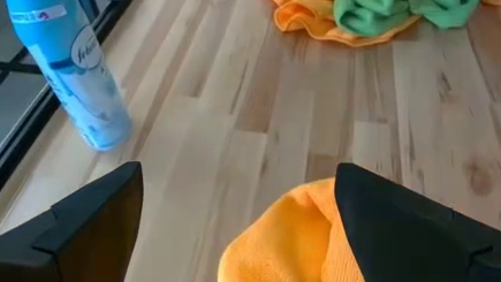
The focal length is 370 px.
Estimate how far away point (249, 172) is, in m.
0.38
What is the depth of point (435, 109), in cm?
39.3
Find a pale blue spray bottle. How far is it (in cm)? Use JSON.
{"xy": [52, 27], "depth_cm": 30.4}
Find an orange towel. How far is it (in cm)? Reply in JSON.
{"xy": [290, 279], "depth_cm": 26.2}
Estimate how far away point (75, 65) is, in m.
0.33
